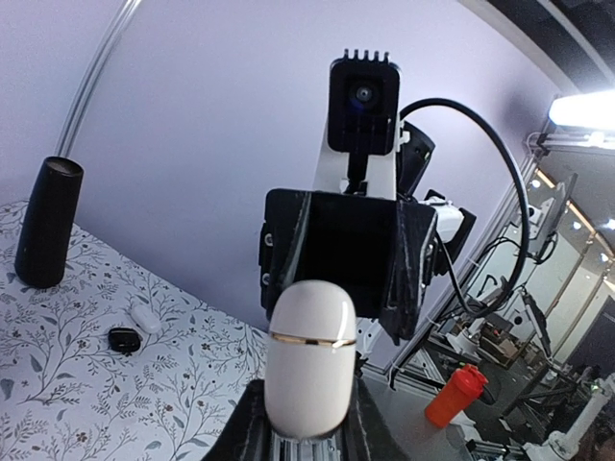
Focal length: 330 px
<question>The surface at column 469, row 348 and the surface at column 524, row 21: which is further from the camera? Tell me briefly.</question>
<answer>The farther one is the surface at column 524, row 21.</answer>
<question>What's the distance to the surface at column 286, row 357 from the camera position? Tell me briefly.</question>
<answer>6.9 cm or so.</answer>
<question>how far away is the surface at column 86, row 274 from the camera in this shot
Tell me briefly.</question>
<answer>About 54.1 cm.</answer>
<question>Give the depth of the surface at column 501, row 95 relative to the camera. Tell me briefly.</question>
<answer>It's 64.9 cm away.</answer>
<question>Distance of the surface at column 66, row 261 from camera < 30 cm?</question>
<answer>no</answer>
